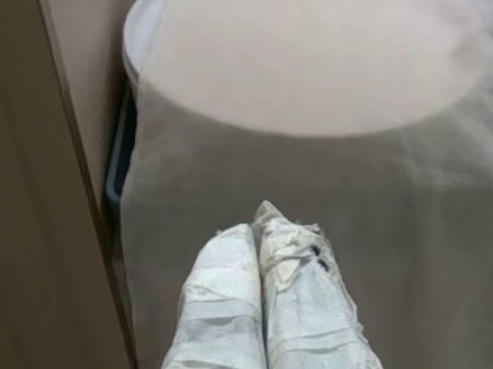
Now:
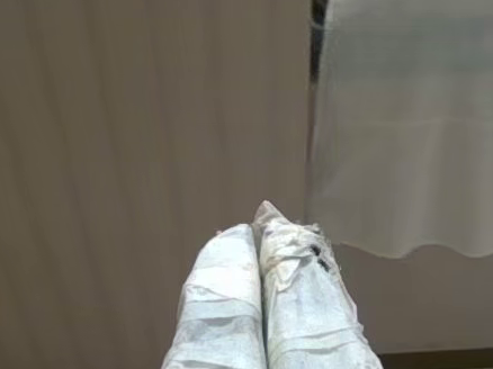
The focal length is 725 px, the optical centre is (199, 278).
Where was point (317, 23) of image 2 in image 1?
[116, 193]
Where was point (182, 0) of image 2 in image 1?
out of view
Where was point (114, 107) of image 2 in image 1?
out of view
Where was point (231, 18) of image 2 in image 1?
out of view
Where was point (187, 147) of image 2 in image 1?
out of view
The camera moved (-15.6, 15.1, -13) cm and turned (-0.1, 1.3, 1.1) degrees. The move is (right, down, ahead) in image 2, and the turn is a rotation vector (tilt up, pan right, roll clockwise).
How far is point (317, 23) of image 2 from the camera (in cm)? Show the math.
Same point in image 1: (116, 193)
Lens distortion: small
With the camera's turn undone = (116, 193) rotated by (0.1, -1.3, -1.1) degrees = (98, 193)
Shift in x = 98 − 317 = -219 px
Pixels from centre = 98 − 199 = -101 px
Depth = (focal length × move right − pixels from centre × move ahead) ÷ shift = (725 × (-15.6) − (-101) × (-13)) ÷ (-219) = (-11310 − 1313) ÷ (-219) = -12623 ÷ (-219) = 57.6 cm
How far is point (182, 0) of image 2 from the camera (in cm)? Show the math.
Same point in image 1: out of view, so can't triangulate
Estimated depth ≈ 53.1 cm
